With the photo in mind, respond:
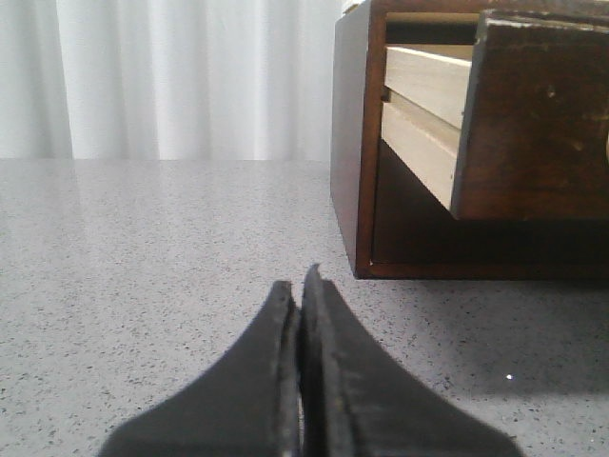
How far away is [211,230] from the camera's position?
477mm

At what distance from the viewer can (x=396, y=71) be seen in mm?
299

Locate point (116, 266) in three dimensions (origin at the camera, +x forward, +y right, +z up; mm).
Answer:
(394, -159, -49)

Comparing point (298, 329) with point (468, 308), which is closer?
point (298, 329)

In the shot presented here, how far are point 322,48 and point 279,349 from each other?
0.706m

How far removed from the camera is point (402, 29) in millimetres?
327

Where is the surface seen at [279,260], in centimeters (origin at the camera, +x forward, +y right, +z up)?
(40.7, -2.3, -4.6)

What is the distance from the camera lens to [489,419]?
235 millimetres

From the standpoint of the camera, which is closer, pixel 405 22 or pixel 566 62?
pixel 566 62

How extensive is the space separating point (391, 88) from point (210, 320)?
0.648ft

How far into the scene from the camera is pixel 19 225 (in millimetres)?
487

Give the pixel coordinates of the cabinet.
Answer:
(352, 143)

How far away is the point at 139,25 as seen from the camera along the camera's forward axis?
71.0 cm

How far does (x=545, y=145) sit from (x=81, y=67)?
2.390 ft

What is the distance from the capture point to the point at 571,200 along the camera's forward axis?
19.0 centimetres

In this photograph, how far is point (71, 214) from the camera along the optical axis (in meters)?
0.522

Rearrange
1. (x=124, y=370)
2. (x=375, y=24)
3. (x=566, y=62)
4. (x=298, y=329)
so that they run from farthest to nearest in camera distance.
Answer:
(x=375, y=24)
(x=124, y=370)
(x=566, y=62)
(x=298, y=329)

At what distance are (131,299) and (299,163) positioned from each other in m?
0.473
